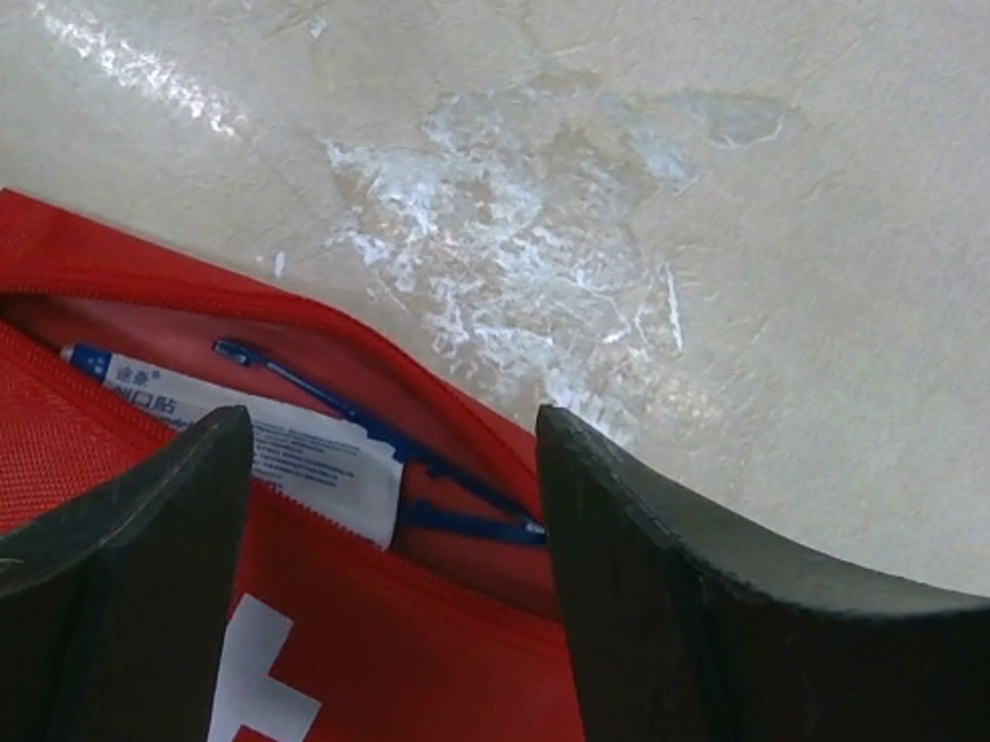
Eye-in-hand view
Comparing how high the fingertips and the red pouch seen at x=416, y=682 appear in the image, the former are higher.
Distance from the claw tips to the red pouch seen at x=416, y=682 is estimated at 5.2cm.
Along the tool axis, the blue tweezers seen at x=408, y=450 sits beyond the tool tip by 2.0cm.
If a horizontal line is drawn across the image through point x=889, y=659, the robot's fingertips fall above it.
